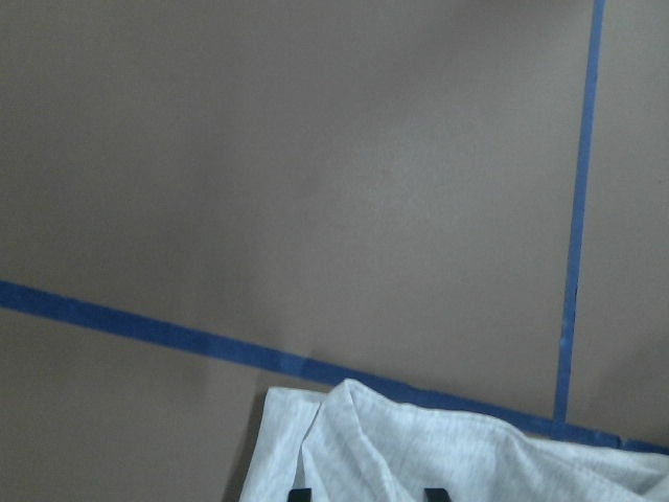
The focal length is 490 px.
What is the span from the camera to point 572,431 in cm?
27.9

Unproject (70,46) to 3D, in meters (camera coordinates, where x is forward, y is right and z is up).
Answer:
(0.210, -0.114, 0.090)

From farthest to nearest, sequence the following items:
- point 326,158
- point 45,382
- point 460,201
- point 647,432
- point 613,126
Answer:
1. point 613,126
2. point 647,432
3. point 460,201
4. point 326,158
5. point 45,382

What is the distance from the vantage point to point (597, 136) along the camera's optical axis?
1.073 ft

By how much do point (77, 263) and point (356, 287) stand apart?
124 millimetres

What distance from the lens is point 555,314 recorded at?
0.945 ft

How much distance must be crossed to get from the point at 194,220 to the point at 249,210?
25mm

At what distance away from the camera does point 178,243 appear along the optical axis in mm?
211

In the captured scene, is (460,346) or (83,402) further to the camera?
(460,346)

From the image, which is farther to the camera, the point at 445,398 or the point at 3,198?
the point at 445,398

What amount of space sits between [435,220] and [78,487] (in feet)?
0.667

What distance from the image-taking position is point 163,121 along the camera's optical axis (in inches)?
8.60

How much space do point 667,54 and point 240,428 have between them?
16.22 inches

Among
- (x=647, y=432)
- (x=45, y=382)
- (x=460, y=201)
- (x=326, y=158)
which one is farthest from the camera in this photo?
(x=647, y=432)

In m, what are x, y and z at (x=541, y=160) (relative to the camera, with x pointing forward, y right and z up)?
(0.303, 0.129, 0.058)

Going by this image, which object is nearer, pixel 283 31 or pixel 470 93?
pixel 283 31

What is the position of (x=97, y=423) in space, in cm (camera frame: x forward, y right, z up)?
(18.9, -9.2, -6.6)

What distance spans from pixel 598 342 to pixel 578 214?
0.080 m

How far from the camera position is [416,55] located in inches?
11.02

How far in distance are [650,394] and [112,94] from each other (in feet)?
1.156

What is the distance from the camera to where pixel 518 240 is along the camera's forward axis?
0.286 meters

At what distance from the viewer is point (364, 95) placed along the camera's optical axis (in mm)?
262

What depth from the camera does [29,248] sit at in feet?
0.624
